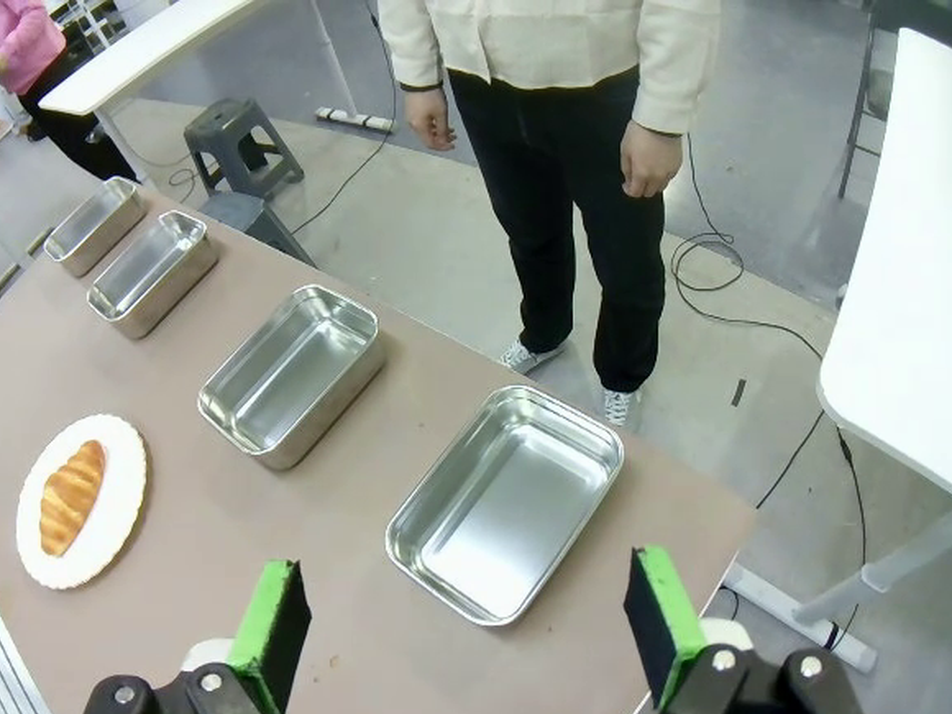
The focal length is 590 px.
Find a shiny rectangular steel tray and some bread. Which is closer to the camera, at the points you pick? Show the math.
Shiny rectangular steel tray: pixel (494, 516), depth ≈ 50.5 cm
Bread: pixel (71, 488), depth ≈ 58.5 cm
Depths: 50.5 < 58.5
Answer: shiny rectangular steel tray
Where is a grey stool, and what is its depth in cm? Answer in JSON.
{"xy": [222, 132], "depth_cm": 193.4}
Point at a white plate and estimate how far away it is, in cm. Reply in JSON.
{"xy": [109, 526], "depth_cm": 57.4}
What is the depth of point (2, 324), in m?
0.86
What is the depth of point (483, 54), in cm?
72.1
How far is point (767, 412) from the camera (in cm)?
140.8
